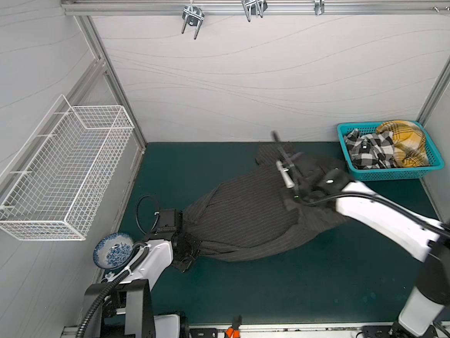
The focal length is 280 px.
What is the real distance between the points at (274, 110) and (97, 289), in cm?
88.3
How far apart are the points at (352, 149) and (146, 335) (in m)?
0.912
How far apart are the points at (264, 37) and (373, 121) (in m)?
0.569
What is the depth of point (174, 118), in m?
1.182
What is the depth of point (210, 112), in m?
1.144
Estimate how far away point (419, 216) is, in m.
0.502
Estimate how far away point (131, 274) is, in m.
0.482
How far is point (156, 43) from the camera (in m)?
0.935
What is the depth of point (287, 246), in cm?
91.6
